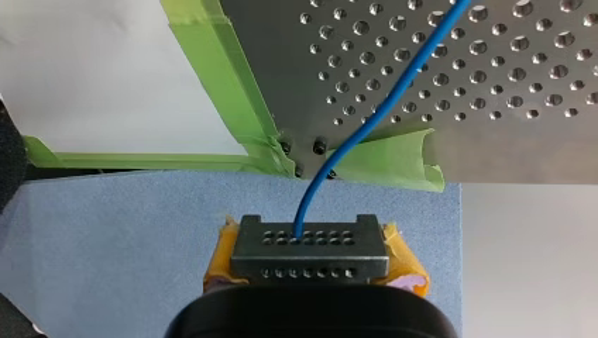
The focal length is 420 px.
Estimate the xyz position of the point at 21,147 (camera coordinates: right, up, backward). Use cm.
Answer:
(-29.8, 3.6, -45.5)

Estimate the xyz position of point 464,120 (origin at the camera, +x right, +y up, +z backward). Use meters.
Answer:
(0.107, 0.040, -0.278)

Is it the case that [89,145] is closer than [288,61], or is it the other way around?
[288,61]

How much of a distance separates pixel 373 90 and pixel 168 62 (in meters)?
0.147

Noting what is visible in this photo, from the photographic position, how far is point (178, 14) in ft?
0.877

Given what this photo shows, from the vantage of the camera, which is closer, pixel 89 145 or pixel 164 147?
pixel 164 147

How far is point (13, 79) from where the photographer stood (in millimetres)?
388

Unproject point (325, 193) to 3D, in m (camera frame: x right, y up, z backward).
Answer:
(0.023, -0.012, -0.409)

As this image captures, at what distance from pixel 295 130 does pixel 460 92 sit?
0.397 ft

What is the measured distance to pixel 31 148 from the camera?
18.29 inches

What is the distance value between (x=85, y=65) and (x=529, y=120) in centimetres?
32.5

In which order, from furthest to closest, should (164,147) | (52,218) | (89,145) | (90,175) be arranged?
1. (52,218)
2. (90,175)
3. (89,145)
4. (164,147)

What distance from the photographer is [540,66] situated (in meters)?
0.233

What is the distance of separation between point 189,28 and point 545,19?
203 millimetres

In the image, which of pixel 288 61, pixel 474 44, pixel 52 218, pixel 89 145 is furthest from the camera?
pixel 52 218

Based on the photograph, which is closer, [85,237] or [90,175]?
[90,175]

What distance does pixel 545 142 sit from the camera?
27.7 centimetres

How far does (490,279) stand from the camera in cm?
50.3

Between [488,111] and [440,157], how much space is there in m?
0.053

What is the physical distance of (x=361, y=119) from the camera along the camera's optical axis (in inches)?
11.73

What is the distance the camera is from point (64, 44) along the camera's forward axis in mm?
325

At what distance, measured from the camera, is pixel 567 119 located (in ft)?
0.843

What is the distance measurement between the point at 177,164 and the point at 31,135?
0.165m
